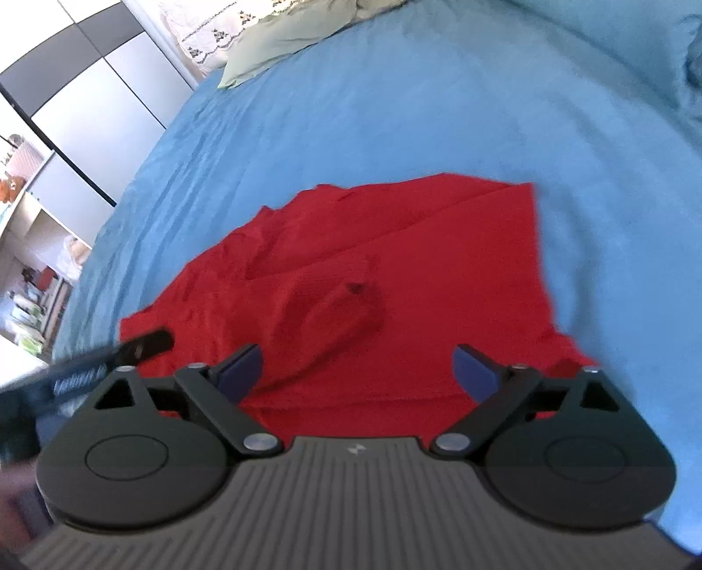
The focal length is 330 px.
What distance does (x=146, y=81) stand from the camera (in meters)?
1.012

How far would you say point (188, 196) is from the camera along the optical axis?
21.43 inches

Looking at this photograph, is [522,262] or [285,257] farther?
[285,257]

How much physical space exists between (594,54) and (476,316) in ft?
1.447

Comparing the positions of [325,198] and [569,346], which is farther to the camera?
[325,198]

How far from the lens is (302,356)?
0.242m

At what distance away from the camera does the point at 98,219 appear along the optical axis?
80.0 centimetres

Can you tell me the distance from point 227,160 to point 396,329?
493mm

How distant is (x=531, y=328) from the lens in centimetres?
18.9

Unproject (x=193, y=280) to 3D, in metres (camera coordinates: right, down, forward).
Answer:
(-0.200, 0.000, 0.368)

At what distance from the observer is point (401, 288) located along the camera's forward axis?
248mm

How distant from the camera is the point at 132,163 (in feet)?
3.157

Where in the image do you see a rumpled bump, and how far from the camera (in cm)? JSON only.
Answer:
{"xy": [347, 303], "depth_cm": 25.1}

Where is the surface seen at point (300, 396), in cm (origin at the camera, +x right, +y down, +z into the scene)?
(-4.1, 8.5, 22.9)

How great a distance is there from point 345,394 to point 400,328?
0.061m

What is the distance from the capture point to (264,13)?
930 millimetres

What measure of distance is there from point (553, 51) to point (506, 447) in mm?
555

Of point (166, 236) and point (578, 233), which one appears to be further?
point (166, 236)
